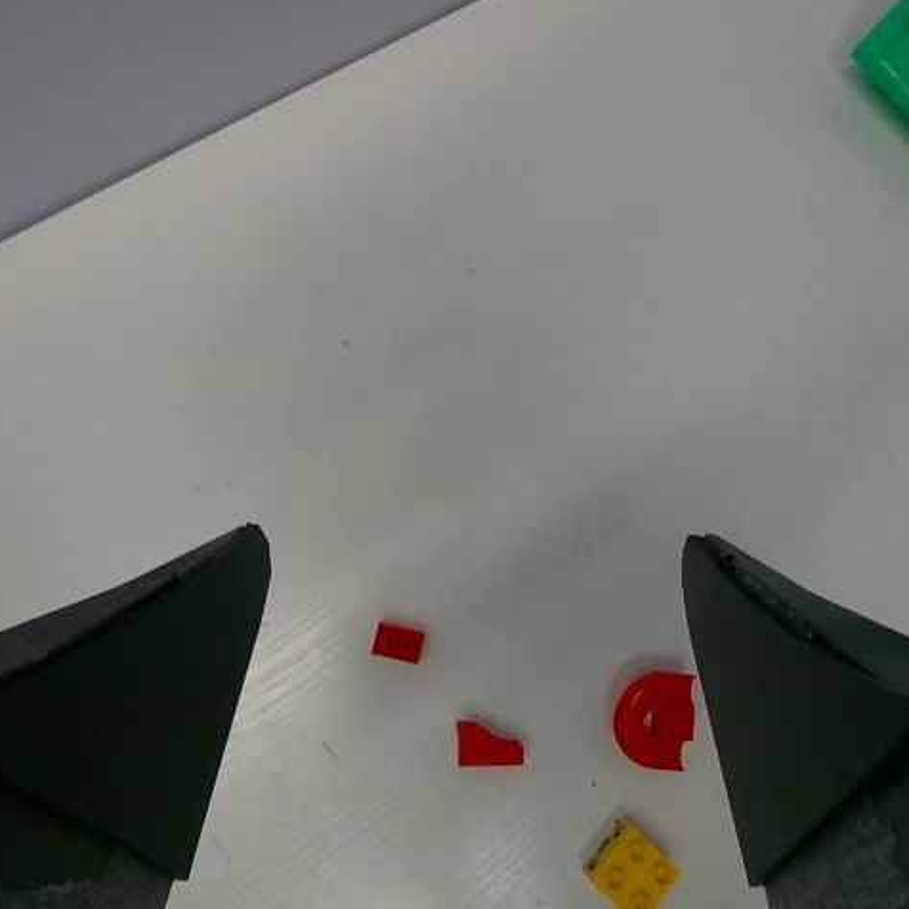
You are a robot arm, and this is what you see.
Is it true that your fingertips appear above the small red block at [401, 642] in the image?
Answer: yes
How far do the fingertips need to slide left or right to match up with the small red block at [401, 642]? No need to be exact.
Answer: 5 cm to the left
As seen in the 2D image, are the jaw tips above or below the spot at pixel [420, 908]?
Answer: above
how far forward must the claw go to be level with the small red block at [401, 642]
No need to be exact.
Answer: 8 cm
